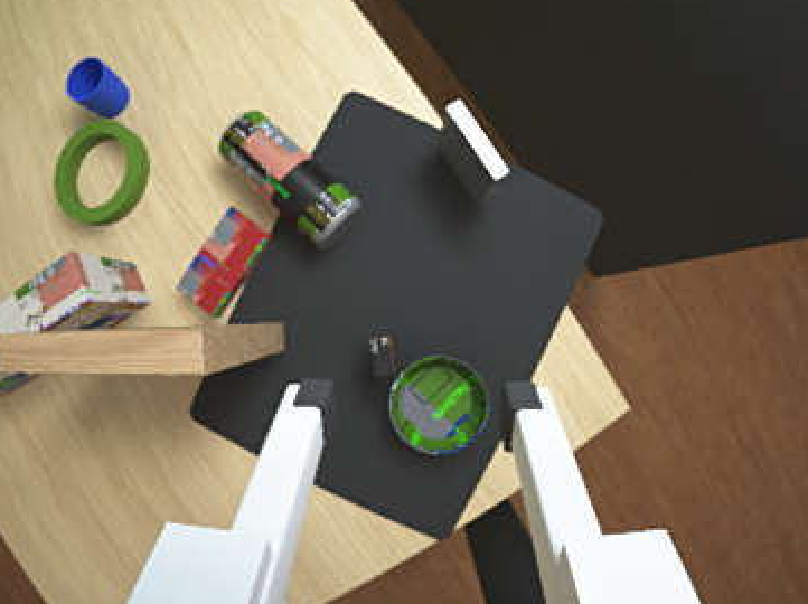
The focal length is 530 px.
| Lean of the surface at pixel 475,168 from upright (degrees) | 1 |
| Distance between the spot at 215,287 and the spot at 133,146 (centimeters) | 16 |
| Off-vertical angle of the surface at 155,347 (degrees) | 90 |
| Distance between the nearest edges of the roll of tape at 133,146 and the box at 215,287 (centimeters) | 9 |
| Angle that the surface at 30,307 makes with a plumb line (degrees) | 90 |
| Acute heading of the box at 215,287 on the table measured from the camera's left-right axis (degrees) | 55 |
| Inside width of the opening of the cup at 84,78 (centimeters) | 4 |
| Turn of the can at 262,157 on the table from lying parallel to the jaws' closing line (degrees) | 42 |
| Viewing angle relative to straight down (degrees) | 1 |
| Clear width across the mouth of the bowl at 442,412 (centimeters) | 8 |
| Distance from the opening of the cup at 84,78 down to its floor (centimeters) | 6 |
